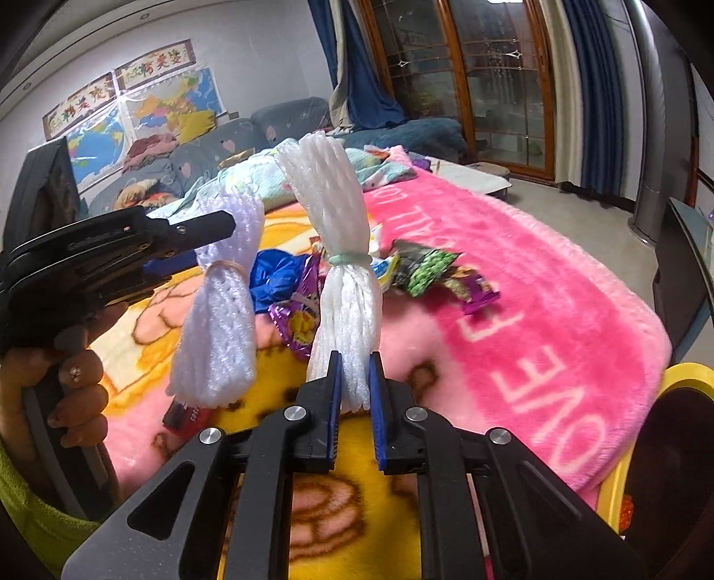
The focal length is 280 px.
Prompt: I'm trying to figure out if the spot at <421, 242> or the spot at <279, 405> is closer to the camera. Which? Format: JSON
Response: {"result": "spot at <279, 405>"}

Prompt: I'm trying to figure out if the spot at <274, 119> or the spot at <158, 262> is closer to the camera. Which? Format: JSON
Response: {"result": "spot at <158, 262>"}

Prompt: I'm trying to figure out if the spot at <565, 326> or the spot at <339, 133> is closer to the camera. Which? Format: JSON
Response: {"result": "spot at <565, 326>"}

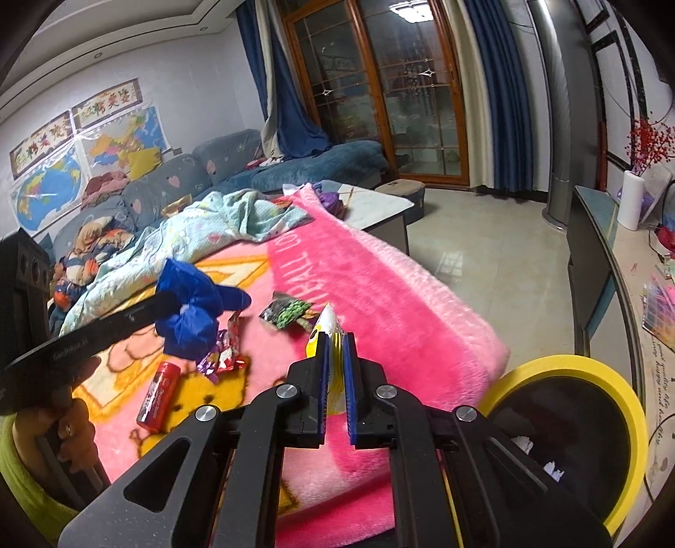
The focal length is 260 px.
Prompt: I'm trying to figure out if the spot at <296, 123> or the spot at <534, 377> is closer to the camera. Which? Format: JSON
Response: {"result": "spot at <534, 377>"}

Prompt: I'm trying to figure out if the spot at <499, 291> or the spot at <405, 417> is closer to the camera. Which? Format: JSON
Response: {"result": "spot at <405, 417>"}

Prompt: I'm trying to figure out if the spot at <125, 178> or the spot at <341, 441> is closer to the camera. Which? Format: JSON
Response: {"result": "spot at <341, 441>"}

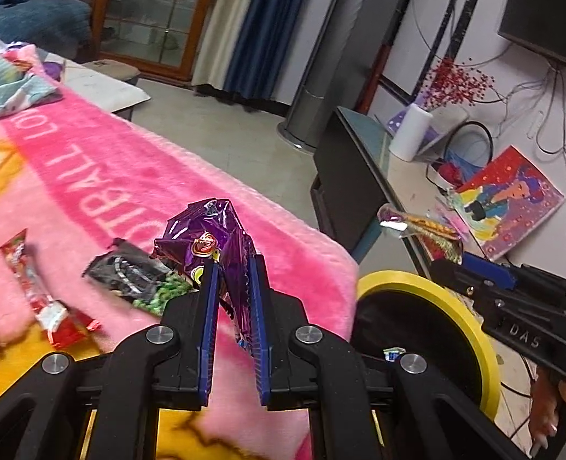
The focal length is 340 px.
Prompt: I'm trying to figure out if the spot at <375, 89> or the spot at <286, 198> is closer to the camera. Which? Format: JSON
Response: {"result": "spot at <286, 198>"}

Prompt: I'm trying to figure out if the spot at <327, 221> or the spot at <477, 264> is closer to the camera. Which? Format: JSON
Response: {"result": "spot at <477, 264>"}

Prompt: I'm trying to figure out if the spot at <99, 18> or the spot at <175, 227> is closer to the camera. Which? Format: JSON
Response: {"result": "spot at <175, 227>"}

